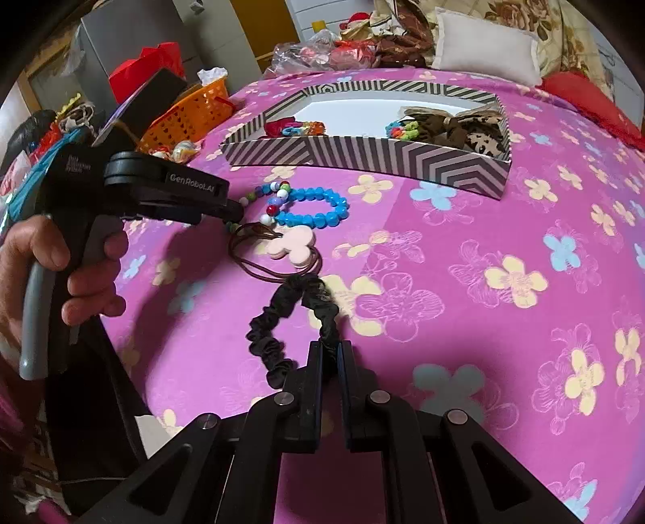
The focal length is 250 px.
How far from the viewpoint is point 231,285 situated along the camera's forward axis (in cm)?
17.9

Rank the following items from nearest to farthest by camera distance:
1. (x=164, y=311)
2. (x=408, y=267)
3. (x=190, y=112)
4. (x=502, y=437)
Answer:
(x=502, y=437), (x=408, y=267), (x=164, y=311), (x=190, y=112)

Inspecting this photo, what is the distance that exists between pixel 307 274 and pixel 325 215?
5.2 centimetres

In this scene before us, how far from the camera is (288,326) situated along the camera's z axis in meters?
0.148

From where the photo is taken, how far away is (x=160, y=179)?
0.361ft

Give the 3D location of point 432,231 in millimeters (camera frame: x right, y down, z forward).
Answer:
(75, -38, 158)

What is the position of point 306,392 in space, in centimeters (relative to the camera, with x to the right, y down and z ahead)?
(-0.6, 3.5, 7.7)

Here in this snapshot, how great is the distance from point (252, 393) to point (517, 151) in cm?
34.2

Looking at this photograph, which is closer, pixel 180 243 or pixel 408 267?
pixel 408 267

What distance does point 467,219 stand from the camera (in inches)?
6.13

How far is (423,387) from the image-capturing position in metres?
0.110

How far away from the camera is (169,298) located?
19.3 cm

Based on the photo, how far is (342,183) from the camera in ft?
0.691

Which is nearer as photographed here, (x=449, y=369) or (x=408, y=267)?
(x=449, y=369)

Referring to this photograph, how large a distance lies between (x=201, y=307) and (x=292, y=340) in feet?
0.278

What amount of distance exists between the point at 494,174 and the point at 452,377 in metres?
0.147

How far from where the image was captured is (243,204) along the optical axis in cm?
23.1

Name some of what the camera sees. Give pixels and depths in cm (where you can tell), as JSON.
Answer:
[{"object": "striped open box", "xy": [363, 153], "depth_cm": 19.3}, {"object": "blue bracelet", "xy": [315, 210]}, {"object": "multicoloured bracelet", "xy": [278, 194]}, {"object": "black scrunchie", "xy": [278, 306], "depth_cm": 15.2}, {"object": "pink flower pendant", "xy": [290, 246], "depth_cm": 17.5}, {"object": "leopard-print bow", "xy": [472, 129], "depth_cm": 17.1}]
